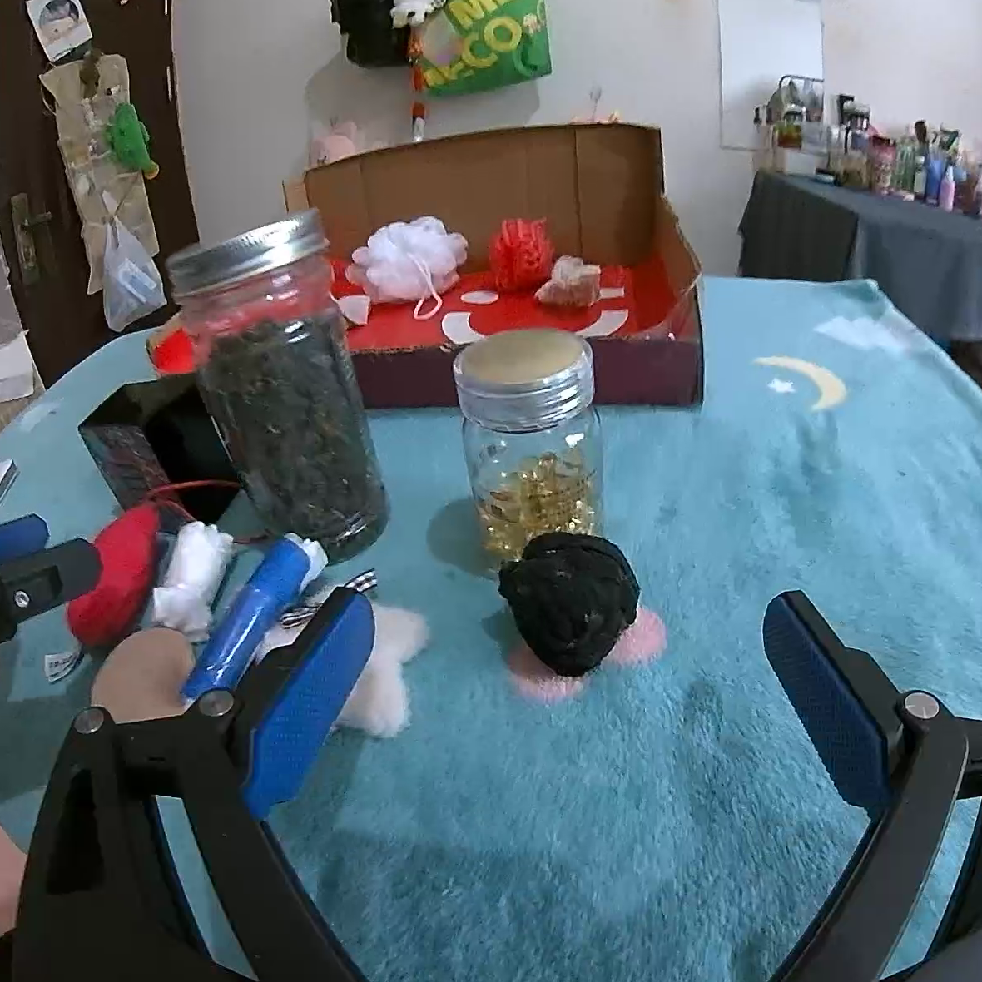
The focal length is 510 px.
Which would be the incorrect pick if the instruction was 'take the one on the left in this view', the blue tube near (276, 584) or the red puff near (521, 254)?
the red puff
If I tell you to grab whichever is farther left in the image, which do you take, the blue tube or the red puff?
the blue tube
Suppose the red puff and the gold-filled jar were shifted, keeping their distances from the camera, so it looked straight through both. Which would be at the back, the gold-filled jar or the red puff?
the red puff
With two side-by-side cameras at this spot, which would have the bigger pixel offset between views: the red puff or the gold-filled jar?
the gold-filled jar
Which side of the photo, bottom or top, should a crop start from so that the blue tube disappears before the gold-filled jar?
bottom
